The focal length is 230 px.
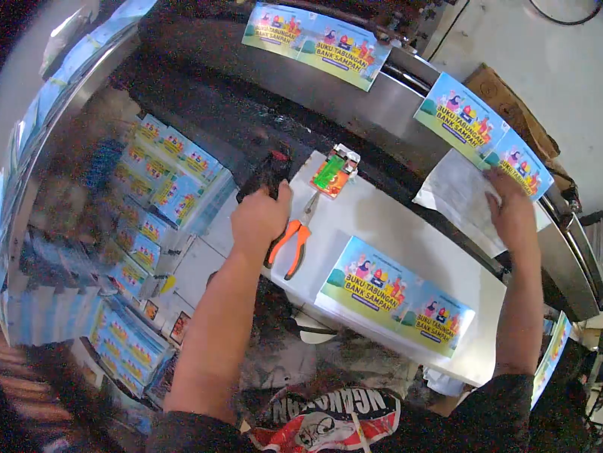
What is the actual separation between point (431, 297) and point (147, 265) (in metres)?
1.047

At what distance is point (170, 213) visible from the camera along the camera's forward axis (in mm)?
872

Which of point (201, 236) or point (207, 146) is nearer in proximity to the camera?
point (207, 146)

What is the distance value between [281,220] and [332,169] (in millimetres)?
130

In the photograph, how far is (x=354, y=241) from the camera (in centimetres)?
37.9

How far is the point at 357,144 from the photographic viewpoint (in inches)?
23.20

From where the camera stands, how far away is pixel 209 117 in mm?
902

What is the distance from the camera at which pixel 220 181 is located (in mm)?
956

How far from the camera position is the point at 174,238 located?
3.029ft

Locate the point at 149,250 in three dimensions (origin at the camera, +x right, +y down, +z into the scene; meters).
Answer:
(-0.658, 0.098, 0.844)

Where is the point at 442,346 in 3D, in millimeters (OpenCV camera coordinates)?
(267, 235, 344)

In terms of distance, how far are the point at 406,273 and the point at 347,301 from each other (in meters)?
0.115

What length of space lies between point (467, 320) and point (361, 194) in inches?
13.37

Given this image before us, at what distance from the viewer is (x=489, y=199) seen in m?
0.284

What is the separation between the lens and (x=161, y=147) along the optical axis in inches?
34.51

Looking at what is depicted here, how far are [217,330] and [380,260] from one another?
29.0 cm

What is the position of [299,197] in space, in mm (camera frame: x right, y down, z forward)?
(-4, -50, 402)

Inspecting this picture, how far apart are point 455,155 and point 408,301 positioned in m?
0.285

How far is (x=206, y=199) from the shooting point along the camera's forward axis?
3.073ft
